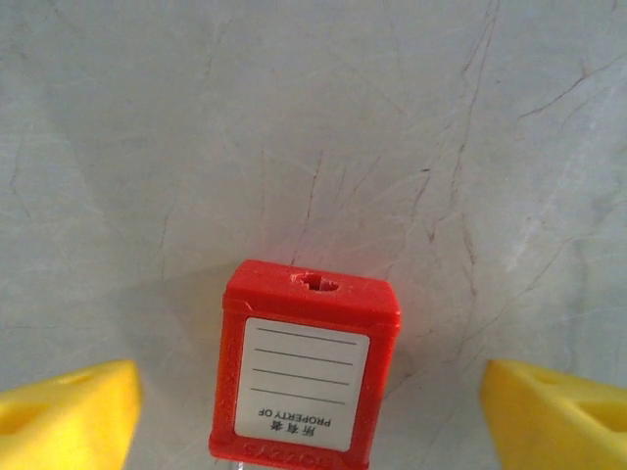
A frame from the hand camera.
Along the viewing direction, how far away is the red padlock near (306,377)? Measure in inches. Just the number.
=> 3.3
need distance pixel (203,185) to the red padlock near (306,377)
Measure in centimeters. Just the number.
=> 5.3
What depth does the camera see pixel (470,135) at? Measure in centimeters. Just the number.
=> 9.1
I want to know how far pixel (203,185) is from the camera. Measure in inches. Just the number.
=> 3.9
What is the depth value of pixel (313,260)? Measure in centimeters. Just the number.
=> 10.1
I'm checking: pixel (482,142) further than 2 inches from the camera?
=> Yes
